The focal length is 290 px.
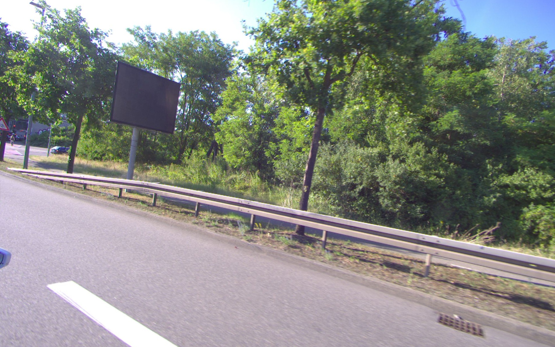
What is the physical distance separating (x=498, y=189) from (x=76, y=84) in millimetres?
17981

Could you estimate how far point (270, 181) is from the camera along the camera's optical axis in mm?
18301

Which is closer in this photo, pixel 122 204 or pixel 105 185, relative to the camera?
pixel 122 204

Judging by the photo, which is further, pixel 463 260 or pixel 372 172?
pixel 372 172

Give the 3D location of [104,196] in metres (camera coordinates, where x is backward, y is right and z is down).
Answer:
(-9.95, -6.09, 0.52)

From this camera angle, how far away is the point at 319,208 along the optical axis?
13.7 metres

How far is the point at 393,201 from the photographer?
9896mm

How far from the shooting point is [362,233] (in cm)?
539

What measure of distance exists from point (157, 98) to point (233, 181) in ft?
28.0

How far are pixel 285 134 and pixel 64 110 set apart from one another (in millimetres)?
10221

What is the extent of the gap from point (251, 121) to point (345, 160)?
9.66 m

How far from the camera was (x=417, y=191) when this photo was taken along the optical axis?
10.2 metres

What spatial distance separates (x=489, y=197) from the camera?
10.0 meters

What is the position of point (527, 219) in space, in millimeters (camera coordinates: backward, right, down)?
(-9735, 8471, 1261)

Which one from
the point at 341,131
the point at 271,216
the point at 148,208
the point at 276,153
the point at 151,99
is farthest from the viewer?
the point at 276,153

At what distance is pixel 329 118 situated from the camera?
6.24 metres

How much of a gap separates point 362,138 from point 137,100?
10.9 m

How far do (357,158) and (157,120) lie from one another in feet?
26.9

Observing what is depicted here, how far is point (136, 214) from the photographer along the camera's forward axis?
8.19 metres

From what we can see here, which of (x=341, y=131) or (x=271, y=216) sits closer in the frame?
(x=271, y=216)

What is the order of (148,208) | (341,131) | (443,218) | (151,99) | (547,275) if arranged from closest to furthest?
(547,275)
(148,208)
(443,218)
(151,99)
(341,131)

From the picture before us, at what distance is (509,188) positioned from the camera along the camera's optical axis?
10.5 meters

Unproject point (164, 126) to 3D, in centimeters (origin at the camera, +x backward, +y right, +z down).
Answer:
(-1177, -470, -216)
